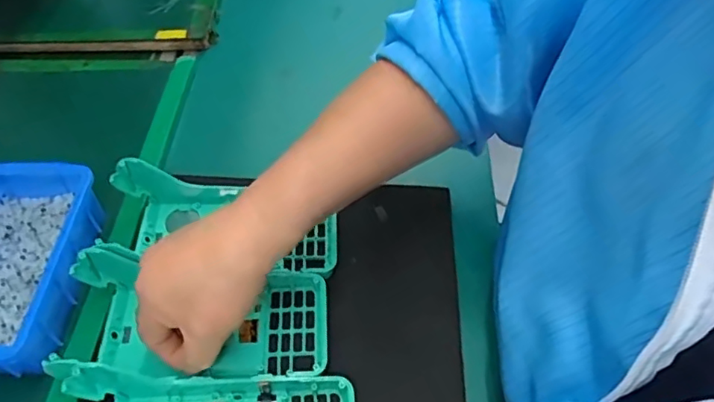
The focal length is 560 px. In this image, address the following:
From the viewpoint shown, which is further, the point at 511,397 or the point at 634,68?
the point at 511,397

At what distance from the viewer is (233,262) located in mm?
326

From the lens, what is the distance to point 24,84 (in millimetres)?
544

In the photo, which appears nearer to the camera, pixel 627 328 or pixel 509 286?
pixel 627 328

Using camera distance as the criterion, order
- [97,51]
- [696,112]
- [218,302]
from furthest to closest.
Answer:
[97,51] > [218,302] > [696,112]

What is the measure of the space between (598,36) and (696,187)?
0.08 meters

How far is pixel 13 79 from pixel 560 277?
0.54 metres

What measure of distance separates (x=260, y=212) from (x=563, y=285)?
0.17 meters

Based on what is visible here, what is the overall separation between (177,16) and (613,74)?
0.48 m

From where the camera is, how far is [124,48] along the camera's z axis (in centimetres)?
58.5

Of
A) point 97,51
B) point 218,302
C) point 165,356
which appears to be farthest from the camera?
point 97,51

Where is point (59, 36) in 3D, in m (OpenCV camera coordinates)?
(-0.328, -0.181, 0.589)

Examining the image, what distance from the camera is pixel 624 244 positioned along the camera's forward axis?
0.825ft

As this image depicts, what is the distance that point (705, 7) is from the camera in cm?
23.5

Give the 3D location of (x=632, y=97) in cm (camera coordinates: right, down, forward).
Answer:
(12.5, -4.8, 25.9)

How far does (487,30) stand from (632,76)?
103mm

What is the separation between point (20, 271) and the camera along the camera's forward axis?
1.322ft

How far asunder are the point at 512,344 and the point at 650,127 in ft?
0.47

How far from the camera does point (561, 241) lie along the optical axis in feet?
0.98

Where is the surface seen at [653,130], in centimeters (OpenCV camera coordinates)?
(12.7, -3.1, 24.7)

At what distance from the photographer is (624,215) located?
0.26 m

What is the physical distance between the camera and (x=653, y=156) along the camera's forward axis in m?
0.24

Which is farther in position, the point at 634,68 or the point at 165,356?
the point at 165,356
